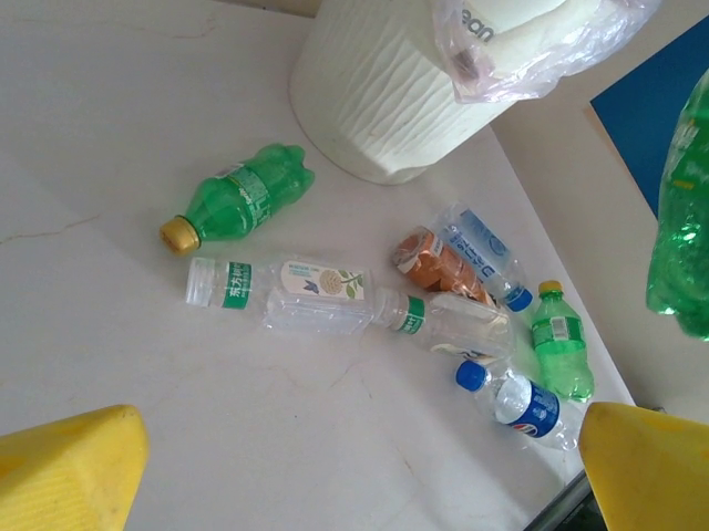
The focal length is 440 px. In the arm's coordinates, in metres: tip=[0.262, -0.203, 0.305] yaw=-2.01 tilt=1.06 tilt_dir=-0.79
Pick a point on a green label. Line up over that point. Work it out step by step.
Green label: at (239, 271)
Where the gripper would land: (154, 481)
Gap right in the image ≈ 0.028 m
Gap up in the image ≈ 0.158 m
Image right, in the arm's axes = (cos(yaw), sin(yaw)) = (cos(-2.01), sin(-2.01)) = (-0.425, -0.905)
Image up, in the arm's axes = (-sin(yaw), cos(yaw)) = (0.905, -0.425)
Move = gap right · image right + gap up · image up = 0.028 · (-0.425, -0.905) + 0.158 · (0.905, -0.425) = (0.131, -0.092) m
Target = tip + move = (0.262, -0.203) + (0.131, -0.092) = (0.393, -0.295) m
Length of the move = √(0.131² + (-0.092)²) = 0.160 m
Lined up before moving (within 0.02 m)? 0.160 ≥ 0.02, so no
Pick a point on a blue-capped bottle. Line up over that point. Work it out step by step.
Blue-capped bottle: at (511, 398)
Where the gripper would land: (154, 481)
Gap right in the image ≈ 0.336 m
Gap up in the image ≈ 0.086 m
Image right, in the arm's axes = (cos(yaw), sin(yaw)) = (cos(-2.01), sin(-2.01)) = (-0.425, -0.905)
Image up, in the arm's axes = (-sin(yaw), cos(yaw)) = (0.905, -0.425)
Move = gap right · image right + gap up · image up = 0.336 · (-0.425, -0.905) + 0.086 · (0.905, -0.425) = (-0.065, -0.341) m
Target = tip + move = (0.262, -0.203) + (-0.065, -0.341) = (0.197, -0.544) m
Length of the move = √((-0.065)² + (-0.341)²) = 0.347 m
Lined up before moving (within 0.02 m)? 0.347 ≥ 0.02, so no
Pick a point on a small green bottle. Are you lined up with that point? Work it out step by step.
Small green bottle: at (233, 201)
Where the gripper would land: (154, 481)
Gap right in the image ≈ 0.011 m
Gap up in the image ≈ 0.213 m
Image right, in the arm's axes = (cos(yaw), sin(yaw)) = (cos(-2.01), sin(-2.01)) = (-0.425, -0.905)
Image up, in the arm's axes = (-sin(yaw), cos(yaw)) = (0.905, -0.425)
Move = gap right · image right + gap up · image up = 0.011 · (-0.425, -0.905) + 0.213 · (0.905, -0.425) = (0.188, -0.100) m
Target = tip + move = (0.262, -0.203) + (0.188, -0.100) = (0.450, -0.303) m
Length of the move = √(0.188² + (-0.100)²) = 0.213 m
Lined up (within 0.02 m)? 0.213 ≥ 0.02, so no
